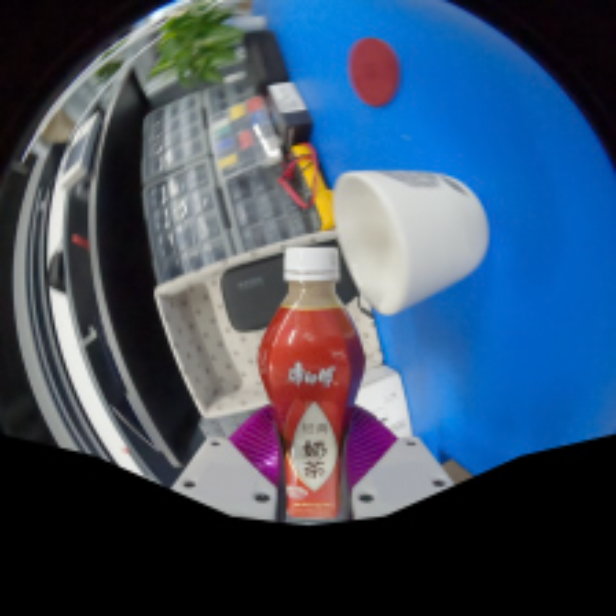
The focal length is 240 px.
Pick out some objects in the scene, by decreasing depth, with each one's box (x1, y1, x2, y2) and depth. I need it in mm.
1. clear plastic organizer box: [226, 165, 322, 250]; 463 mm
2. clear plastic organizer box: [143, 162, 234, 283]; 438 mm
3. clear plastic organizer box: [143, 94, 209, 184]; 406 mm
4. clear plastic organizer box: [209, 96, 283, 182]; 386 mm
5. black case: [220, 253, 358, 333]; 373 mm
6. yellow multimeter: [292, 143, 336, 231]; 365 mm
7. small white box: [358, 366, 412, 437]; 360 mm
8. white cup: [333, 170, 490, 314]; 94 mm

